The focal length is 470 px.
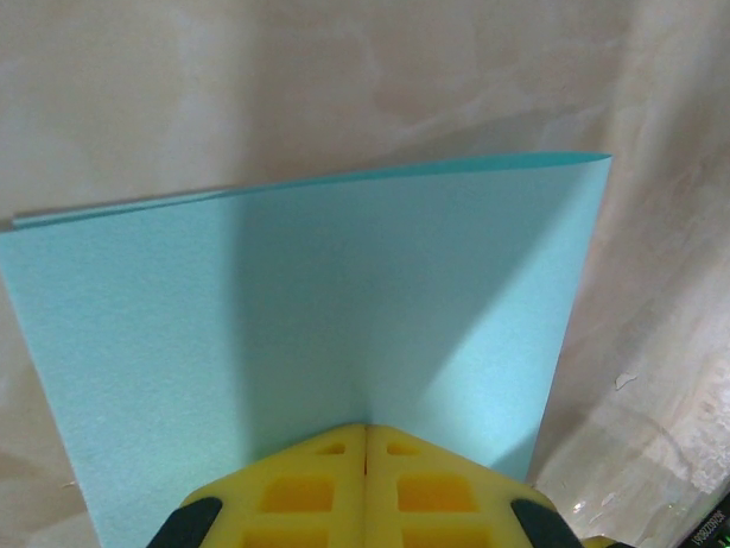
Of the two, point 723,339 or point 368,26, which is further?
point 723,339

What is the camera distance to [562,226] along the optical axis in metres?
0.103

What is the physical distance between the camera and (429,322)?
91 millimetres

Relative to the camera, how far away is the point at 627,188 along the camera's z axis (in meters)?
0.118

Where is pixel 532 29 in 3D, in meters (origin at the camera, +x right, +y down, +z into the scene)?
(0.029, -0.043, 0.081)

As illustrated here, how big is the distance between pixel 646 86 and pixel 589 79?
23mm

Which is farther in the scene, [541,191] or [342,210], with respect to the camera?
[541,191]

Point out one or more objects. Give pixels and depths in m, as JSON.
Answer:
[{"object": "table", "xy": [346, 73], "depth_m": 0.065}, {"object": "sheet", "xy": [346, 310], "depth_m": 0.078}]

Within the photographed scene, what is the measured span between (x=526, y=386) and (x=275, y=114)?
0.095 m

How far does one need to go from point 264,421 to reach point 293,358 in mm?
12

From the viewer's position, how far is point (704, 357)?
0.672 ft

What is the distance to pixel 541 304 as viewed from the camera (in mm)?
110

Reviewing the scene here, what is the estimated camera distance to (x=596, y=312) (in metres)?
0.132

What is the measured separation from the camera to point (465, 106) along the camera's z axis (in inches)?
3.10

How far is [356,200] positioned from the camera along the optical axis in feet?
0.234

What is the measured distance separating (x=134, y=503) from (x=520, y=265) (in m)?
0.083

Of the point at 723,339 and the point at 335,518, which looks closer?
the point at 335,518

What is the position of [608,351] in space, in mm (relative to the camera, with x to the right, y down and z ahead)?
(76, 24, 145)
